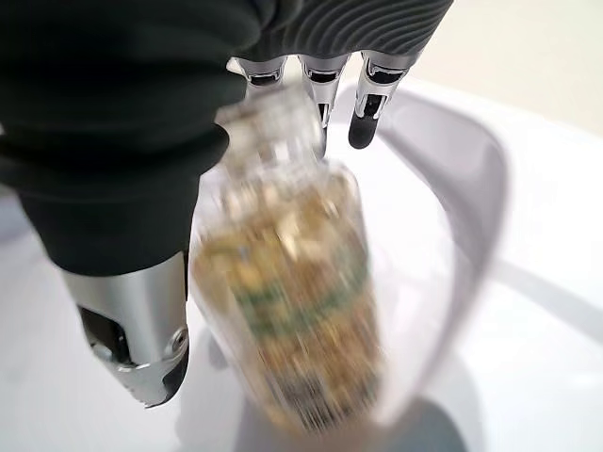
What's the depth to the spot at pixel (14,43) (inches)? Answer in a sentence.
Its depth is about 1.5 in.

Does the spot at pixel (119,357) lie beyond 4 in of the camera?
no

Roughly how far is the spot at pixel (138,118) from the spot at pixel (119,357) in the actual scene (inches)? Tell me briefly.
Straight line: 2.0 in.

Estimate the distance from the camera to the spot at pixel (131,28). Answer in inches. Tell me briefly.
1.5 in from the camera.

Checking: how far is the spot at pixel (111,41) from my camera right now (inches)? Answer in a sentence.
That's 1.5 in.

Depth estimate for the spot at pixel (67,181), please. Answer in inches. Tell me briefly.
Around 1.8 in.

